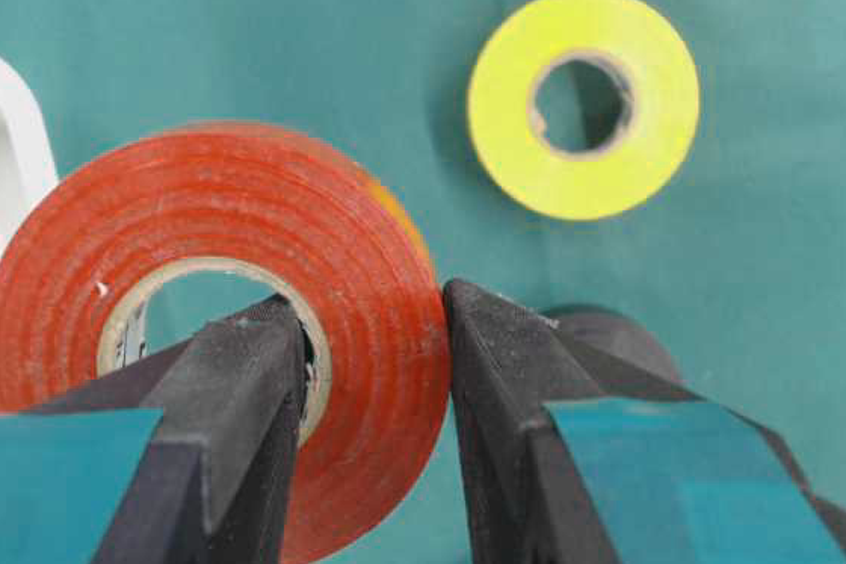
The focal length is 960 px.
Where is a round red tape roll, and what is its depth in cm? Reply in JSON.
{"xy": [262, 195], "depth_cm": 13.4}
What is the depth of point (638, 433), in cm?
8.8
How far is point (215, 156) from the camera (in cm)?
13.3
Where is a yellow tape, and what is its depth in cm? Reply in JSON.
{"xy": [608, 29], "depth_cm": 31.4}
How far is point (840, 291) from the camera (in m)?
0.337
